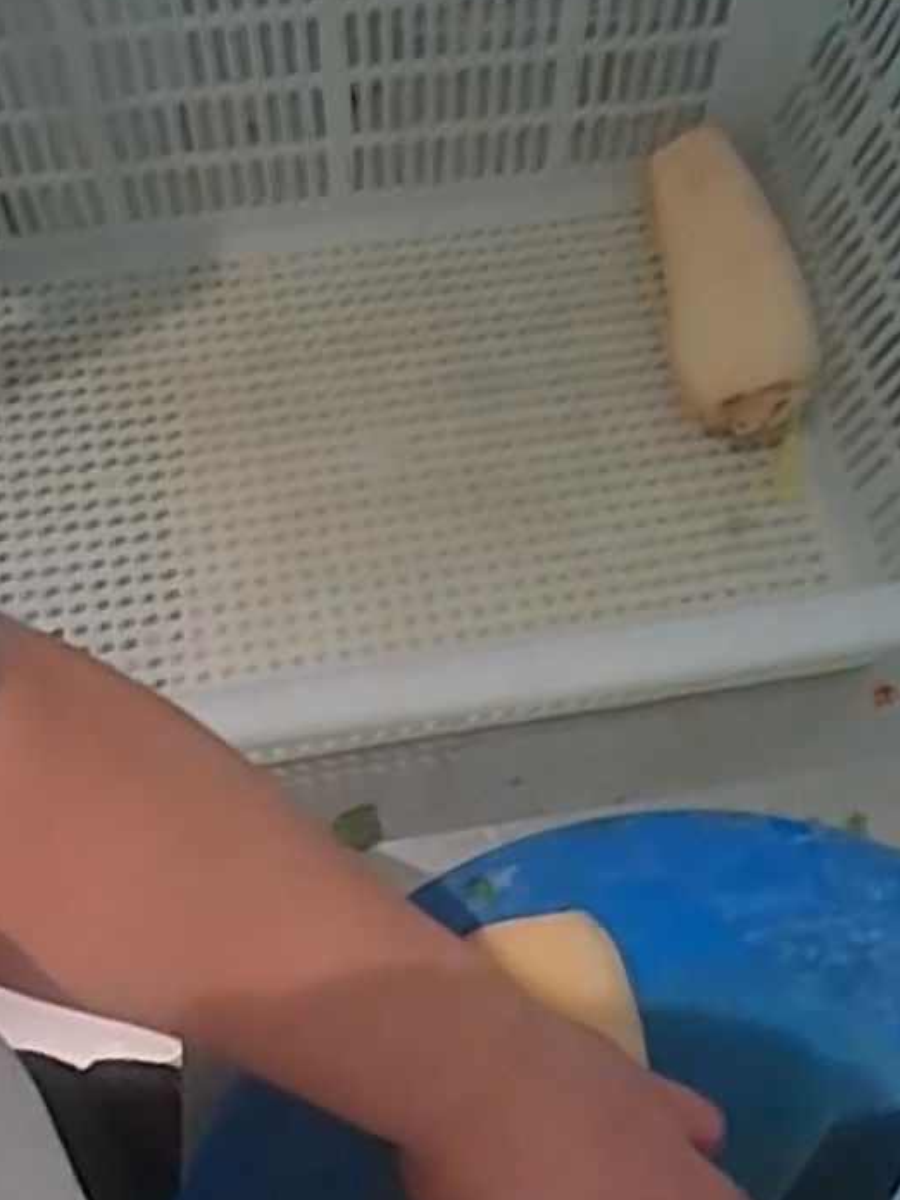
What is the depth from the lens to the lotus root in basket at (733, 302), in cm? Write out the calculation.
Edges: (704, 125), (757, 441)
Actual span across the line of sight ≈ 17.1 cm
Apparent span = sqrt((757 - 704)^2 + (441 - 125)^2) = 320 px
Focal length ≈ 1330 px
Depth = focal length * actual span / apparent span = 1330 * 17.1 / 320 = 71.1 cm
